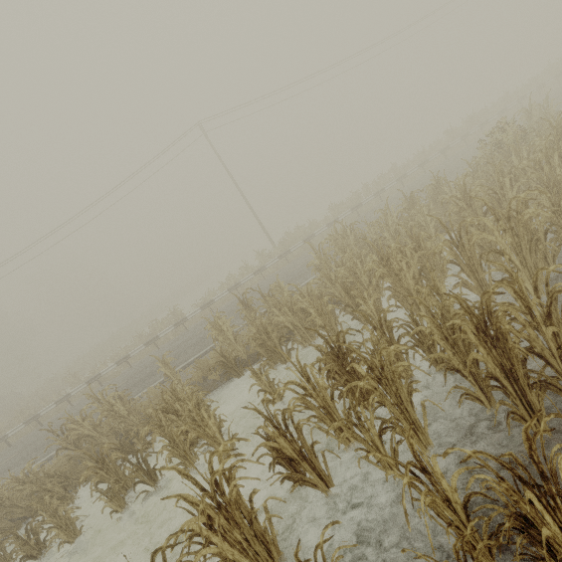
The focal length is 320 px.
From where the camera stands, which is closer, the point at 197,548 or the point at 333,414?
the point at 333,414

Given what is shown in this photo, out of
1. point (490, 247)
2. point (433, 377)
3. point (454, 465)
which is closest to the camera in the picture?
point (454, 465)

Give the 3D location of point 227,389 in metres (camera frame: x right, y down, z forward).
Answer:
(-1.62, 3.32, 9.67)

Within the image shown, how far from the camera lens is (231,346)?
32.7ft

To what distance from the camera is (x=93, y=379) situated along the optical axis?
1966 centimetres

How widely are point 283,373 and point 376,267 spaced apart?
4.03 metres

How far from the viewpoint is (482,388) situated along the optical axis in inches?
152

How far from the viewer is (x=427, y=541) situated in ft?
10.3

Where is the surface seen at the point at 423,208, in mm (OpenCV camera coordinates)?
(4339, -2190, 9570)

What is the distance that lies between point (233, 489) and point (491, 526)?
268 cm

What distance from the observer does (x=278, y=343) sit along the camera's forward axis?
8493 mm

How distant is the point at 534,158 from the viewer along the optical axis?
745cm

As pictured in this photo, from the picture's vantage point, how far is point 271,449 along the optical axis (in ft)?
14.6

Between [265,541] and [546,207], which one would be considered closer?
[265,541]

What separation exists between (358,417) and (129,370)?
1823cm

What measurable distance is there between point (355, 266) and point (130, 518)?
7.59 meters

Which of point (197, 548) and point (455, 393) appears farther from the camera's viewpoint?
point (197, 548)

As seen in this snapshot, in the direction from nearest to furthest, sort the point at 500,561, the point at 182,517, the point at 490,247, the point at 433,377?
the point at 500,561 < the point at 433,377 < the point at 182,517 < the point at 490,247

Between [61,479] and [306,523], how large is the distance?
8.02 metres

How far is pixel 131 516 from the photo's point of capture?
6.86 metres
